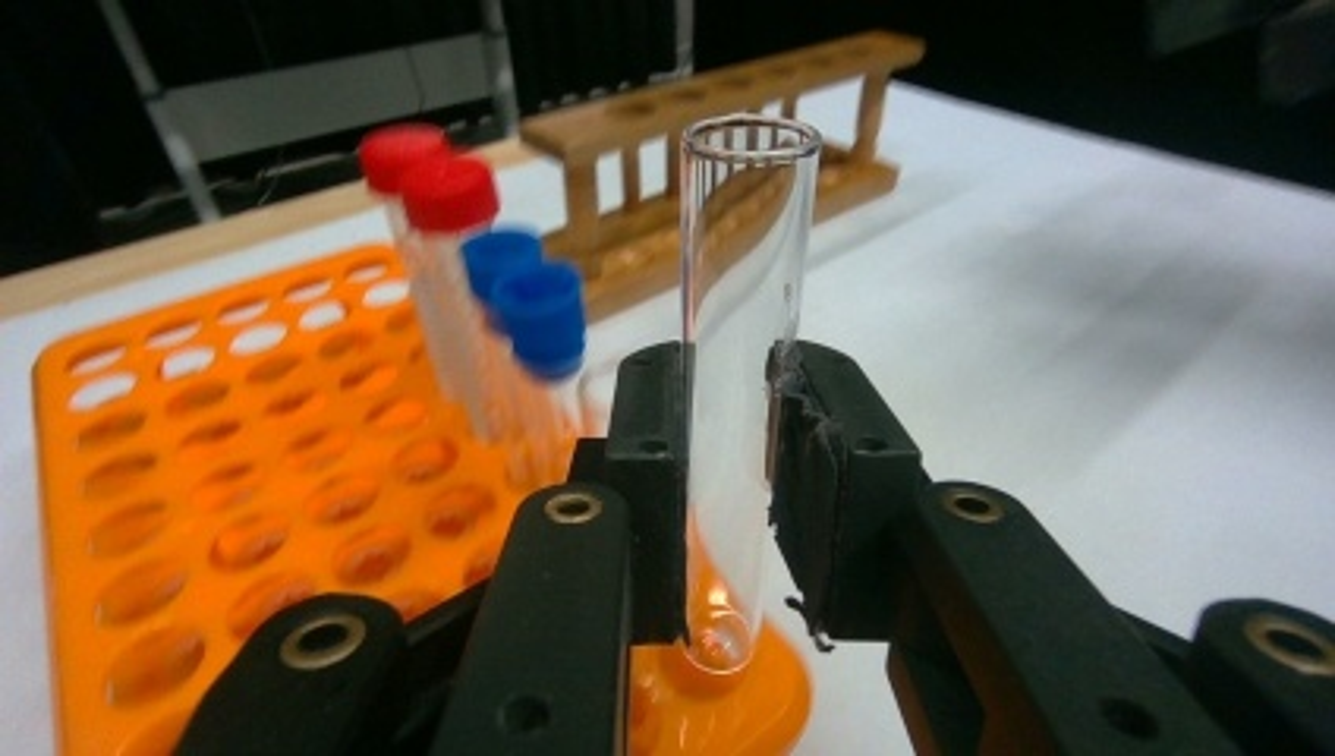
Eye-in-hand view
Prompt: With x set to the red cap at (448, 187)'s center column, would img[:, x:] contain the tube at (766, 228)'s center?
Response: Yes.

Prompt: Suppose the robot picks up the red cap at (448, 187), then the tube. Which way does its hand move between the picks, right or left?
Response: Right.

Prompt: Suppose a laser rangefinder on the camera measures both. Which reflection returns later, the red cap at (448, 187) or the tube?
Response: The red cap.

